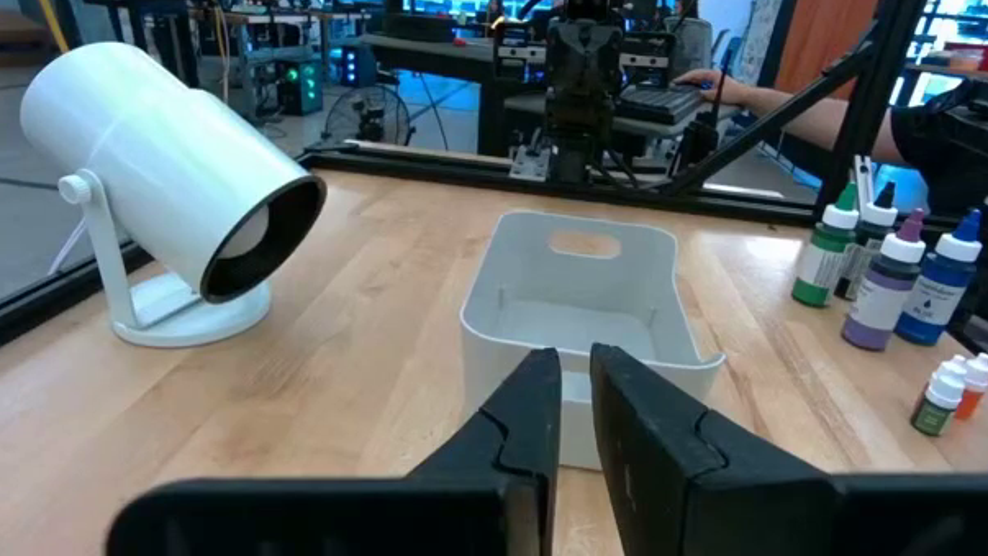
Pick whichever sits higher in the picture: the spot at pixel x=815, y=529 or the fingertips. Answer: the fingertips
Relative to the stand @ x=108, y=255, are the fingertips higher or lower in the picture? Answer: lower
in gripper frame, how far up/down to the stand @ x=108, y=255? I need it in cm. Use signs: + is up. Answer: -5.1
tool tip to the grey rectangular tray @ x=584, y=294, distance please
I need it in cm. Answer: 34.7
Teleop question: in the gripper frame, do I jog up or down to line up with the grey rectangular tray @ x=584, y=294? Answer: down
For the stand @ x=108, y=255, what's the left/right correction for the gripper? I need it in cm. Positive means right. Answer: -27.1
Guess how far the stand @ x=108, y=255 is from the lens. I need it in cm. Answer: 33.1
